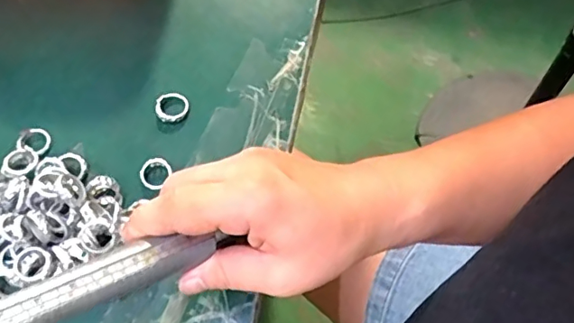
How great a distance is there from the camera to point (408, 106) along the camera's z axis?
48.17 inches

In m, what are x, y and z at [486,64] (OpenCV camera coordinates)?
(0.470, -0.228, 1.261)

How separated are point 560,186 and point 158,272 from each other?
0.624 ft

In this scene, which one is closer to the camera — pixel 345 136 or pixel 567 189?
pixel 567 189

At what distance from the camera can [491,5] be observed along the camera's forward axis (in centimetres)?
126.2

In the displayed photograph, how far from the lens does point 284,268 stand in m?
0.25

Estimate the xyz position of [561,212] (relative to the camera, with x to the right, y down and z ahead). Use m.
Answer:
(0.118, 0.022, 0.231)

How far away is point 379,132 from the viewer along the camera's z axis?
4.051 ft

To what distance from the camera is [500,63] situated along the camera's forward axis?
128.8cm

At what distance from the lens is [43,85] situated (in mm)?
392

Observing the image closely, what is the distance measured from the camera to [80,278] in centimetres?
22.8

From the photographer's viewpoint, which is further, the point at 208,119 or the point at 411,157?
the point at 208,119

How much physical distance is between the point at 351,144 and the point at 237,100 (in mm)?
817

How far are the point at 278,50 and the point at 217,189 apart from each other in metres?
0.18

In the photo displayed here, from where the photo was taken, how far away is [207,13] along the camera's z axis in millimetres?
407

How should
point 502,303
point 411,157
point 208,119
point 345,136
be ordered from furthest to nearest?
point 345,136, point 208,119, point 411,157, point 502,303

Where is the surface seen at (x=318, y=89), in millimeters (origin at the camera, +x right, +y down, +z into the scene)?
(70, -160, 1197)

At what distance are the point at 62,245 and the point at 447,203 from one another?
221 millimetres

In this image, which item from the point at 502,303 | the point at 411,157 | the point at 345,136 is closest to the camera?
the point at 502,303

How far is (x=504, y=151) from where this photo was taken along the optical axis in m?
0.30

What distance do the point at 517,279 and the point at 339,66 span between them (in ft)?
3.22

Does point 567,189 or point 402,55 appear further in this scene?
point 402,55

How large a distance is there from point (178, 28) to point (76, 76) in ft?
0.27
